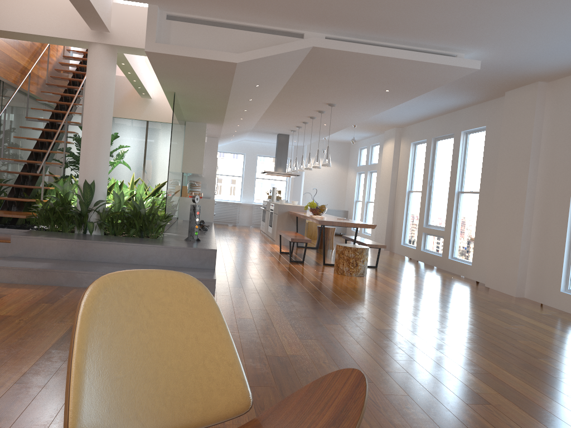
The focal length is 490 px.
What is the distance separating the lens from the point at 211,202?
963 centimetres

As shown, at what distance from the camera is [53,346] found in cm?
295

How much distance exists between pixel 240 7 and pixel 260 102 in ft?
10.6

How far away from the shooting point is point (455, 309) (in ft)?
16.9

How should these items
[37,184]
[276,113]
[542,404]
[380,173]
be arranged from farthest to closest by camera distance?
[380,173], [276,113], [37,184], [542,404]

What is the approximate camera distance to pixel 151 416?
4.73 ft

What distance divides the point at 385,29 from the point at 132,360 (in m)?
4.24

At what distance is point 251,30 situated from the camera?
499 cm

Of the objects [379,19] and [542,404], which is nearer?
[542,404]

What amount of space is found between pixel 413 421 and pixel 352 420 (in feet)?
4.16

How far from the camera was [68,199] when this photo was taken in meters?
5.92

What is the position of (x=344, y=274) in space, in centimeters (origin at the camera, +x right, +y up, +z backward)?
(81, -83, -676)

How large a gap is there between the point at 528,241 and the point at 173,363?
5.79m

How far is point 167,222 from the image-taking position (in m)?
5.79

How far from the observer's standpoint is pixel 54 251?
5.13m

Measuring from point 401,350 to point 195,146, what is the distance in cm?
693

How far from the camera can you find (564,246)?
5631mm

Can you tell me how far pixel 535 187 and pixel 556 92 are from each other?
3.84 ft

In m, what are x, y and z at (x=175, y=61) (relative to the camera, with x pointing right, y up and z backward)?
(-1.10, 1.53, -4.95)

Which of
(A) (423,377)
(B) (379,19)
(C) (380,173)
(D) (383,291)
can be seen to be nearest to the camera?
(A) (423,377)

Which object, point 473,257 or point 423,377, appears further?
point 473,257

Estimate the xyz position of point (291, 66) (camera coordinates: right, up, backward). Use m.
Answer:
(0.07, 1.68, -5.65)

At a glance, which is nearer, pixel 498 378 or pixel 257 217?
pixel 498 378
